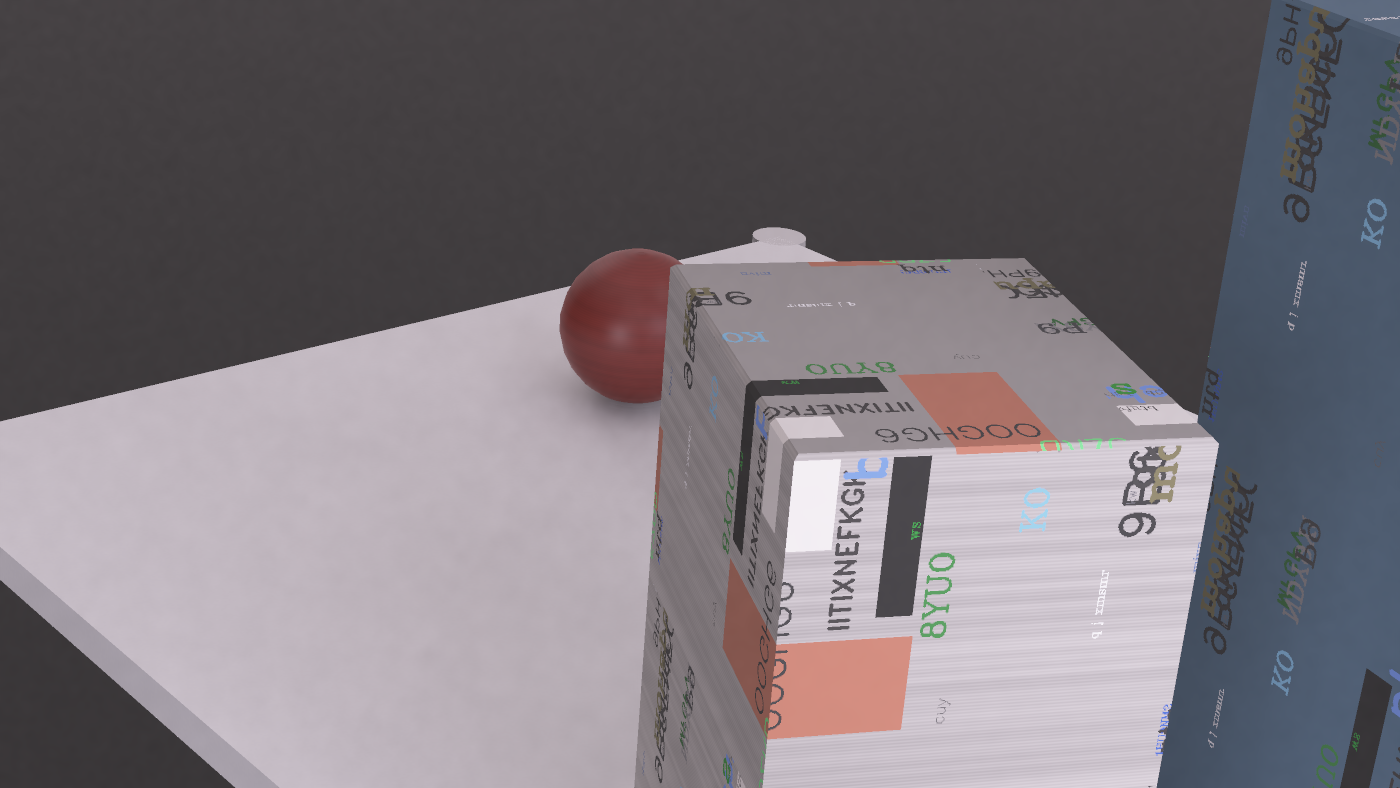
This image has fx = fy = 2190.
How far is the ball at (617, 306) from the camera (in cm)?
59.6
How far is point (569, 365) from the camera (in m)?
0.63
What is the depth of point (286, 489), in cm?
54.8
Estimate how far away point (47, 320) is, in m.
2.16
